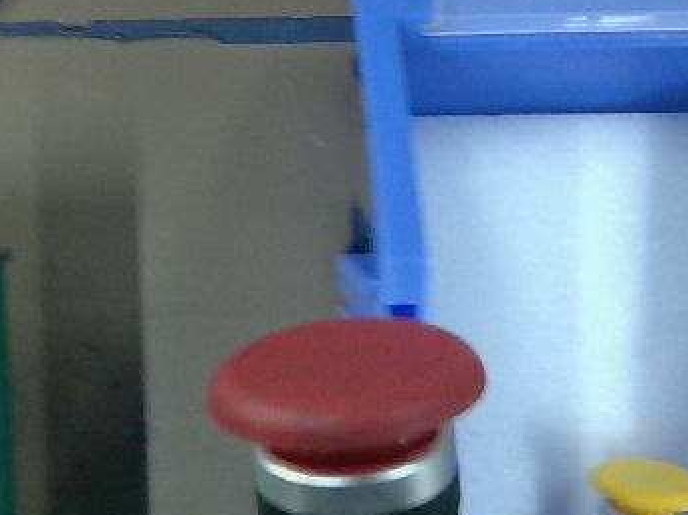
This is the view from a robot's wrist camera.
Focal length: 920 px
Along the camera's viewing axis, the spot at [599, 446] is 13.9 in out.
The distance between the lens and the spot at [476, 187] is 13.4 in.
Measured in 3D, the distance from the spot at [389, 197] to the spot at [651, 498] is 6.2 in.
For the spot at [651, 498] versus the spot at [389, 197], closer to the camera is the spot at [389, 197].
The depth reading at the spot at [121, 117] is 14.1 in.
